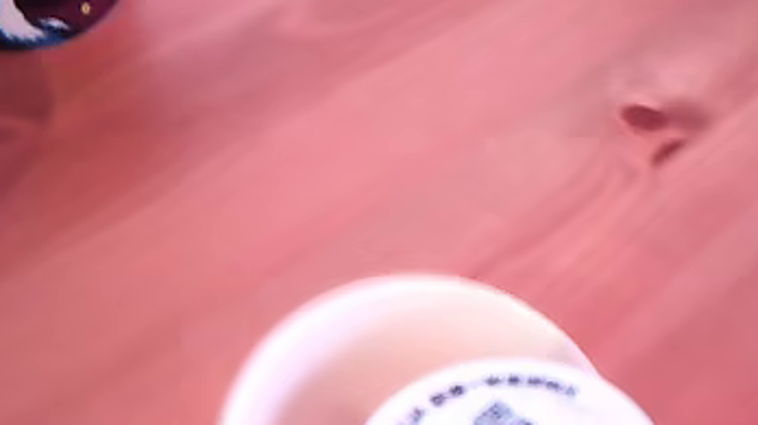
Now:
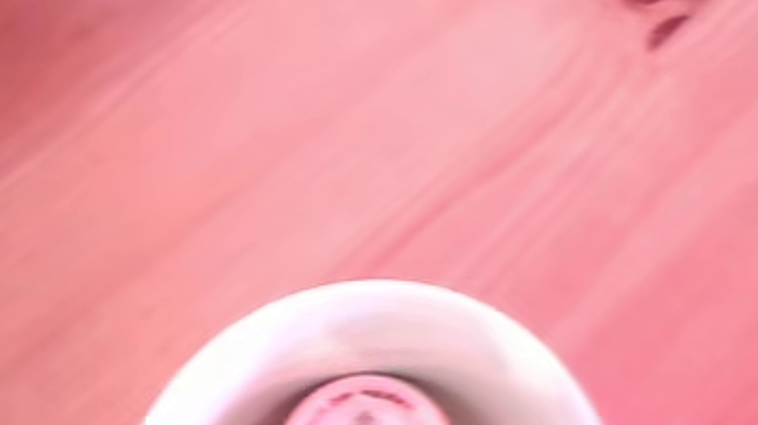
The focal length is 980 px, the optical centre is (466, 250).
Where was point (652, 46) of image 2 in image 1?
[654, 163]
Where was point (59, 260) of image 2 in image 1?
[147, 299]
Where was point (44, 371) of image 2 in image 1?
[126, 388]
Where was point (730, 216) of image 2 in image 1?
[723, 302]
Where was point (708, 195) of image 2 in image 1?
[704, 284]
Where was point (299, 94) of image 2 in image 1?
[357, 182]
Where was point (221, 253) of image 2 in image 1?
[284, 303]
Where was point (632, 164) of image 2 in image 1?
[639, 255]
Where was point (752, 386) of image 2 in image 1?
out of view
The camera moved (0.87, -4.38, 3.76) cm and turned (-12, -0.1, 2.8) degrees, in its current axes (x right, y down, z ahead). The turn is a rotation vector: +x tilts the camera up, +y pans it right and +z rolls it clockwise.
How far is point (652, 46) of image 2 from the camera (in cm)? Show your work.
Match in image 1: (654, 163)
Lens distortion: small
With the camera's turn undone = (654, 163) rotated by (12, 0.1, -2.8) degrees = (654, -61)
Shift in y = -61 − 46 = -107 px
Pixels from centre = -61 − 250 = -311 px
Depth = (focal length × move down − pixels from centre × move ahead) / shift = (980 × (-4.38) − (-311) × 3.76) / (-107) = (-4292.4 − (-1169.36)) / (-107) = -3123.04 / (-107) = 29.2 cm
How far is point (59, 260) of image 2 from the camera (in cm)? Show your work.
Match in image 1: (147, 299)
Lens distortion: small
With the camera's turn undone = (147, 299) rotated by (12, 0.1, -2.8) degrees = (143, 108)
Shift in y = 108 − 260 = -152 px
Pixels from centre = 108 − 250 = -142 px
Depth = (focal length × move down − pixels from centre × move ahead) / shift = (980 × (-4.38) − (-142) × 3.76) / (-152) = (-4292.4 − (-533.92)) / (-152) = -3758.48 / (-152) = 24.7 cm
